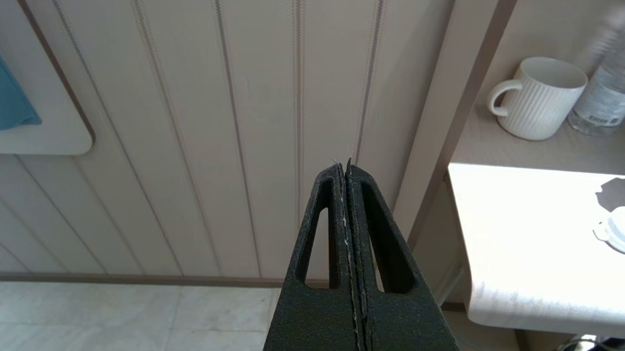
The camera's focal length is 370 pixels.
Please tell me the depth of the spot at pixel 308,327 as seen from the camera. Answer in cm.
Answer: 7.2 centimetres
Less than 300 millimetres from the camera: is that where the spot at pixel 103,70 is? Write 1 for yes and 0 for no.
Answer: 0
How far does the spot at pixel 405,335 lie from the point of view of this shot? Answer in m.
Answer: 0.071 metres
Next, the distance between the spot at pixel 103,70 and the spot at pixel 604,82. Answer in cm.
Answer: 79.8 centimetres
